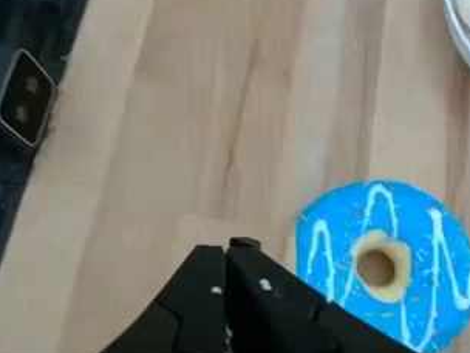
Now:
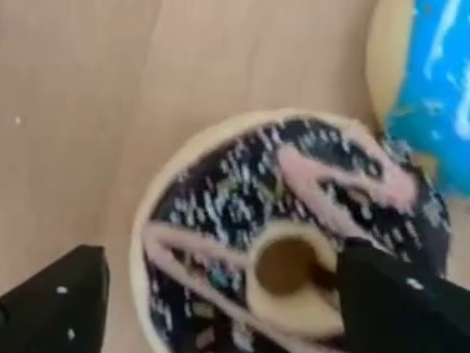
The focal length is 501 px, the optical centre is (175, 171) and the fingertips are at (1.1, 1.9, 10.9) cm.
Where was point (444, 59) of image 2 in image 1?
[313, 274]
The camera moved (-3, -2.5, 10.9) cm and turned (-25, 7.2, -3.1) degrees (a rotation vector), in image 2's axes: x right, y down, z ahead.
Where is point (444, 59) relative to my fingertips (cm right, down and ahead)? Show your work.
Match in image 1: (313, 274)
Lens distortion: small
Without the rotation = (313, 274) rotated by (25, -7.2, 3.1) degrees = (247, 57)
Disparity in x = 247 - 444 = -197 px
Pixels from centre = 247 - 175 = 72 px
Depth = (focal length × move right - pixels from centre × move ahead) / disparity = (501 × (-3) - 72 × 10.9) / (-197) = (-1503 - 784.8) / (-197) = -2287.8 / (-197) = 11.6 cm
Right of the camera = (x - centre x) × depth / focal length = (444 - 175) × 11.6 / 501 = 6.2 cm
Down from the camera = (y - centre y) × depth / focal length = (59 - 171) × 11.6 / 501 = -2.6 cm
From the fingertips = (right, down, depth) - fingertips = (6.2, -2.6, 11.6) - (1.1, 1.9, 10.9) = (5.1, -4.5, 0.7) cm
If I closed now, would that point be between the fingertips? no
